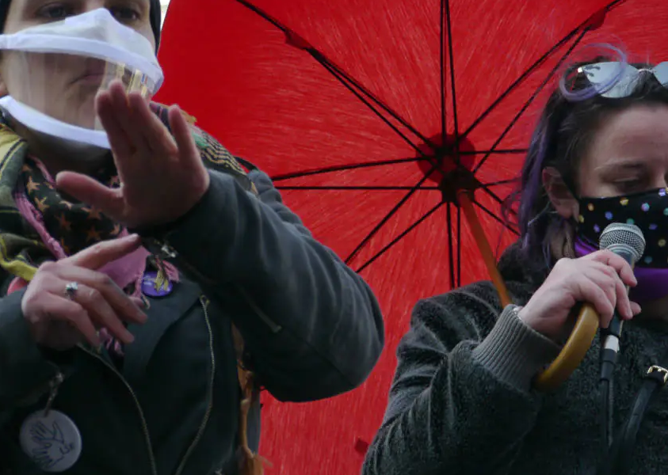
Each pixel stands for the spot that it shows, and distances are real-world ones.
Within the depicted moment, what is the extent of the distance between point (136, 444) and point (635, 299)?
5.55ft

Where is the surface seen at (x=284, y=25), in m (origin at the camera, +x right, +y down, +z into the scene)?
(-0.12, -0.50, 8.46)

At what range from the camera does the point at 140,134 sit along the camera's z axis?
4.46m

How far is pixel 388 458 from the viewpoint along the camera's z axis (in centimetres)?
609

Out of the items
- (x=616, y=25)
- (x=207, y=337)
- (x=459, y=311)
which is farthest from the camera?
(x=616, y=25)

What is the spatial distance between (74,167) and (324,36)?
3109 mm

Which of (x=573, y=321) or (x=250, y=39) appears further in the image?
(x=250, y=39)

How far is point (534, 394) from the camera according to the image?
18.9ft

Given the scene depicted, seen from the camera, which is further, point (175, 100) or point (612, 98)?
point (175, 100)

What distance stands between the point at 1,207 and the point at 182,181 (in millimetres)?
602

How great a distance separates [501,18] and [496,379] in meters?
2.82

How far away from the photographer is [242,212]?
4.79 meters

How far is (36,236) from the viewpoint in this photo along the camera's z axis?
513 cm

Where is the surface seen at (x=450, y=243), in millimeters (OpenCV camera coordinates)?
(281, 14, 8614)

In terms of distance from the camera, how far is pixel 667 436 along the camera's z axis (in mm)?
5980

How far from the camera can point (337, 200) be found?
8665mm

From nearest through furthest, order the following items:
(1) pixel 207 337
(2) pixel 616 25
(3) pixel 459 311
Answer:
(1) pixel 207 337 < (3) pixel 459 311 < (2) pixel 616 25

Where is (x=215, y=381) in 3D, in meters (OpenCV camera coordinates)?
(-0.17, 0.21, 5.16)

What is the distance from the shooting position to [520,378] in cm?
572

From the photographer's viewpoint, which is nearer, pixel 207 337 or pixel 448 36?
pixel 207 337

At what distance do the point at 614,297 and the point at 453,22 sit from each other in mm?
2835

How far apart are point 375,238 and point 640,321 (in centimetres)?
228

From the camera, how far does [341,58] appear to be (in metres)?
8.52
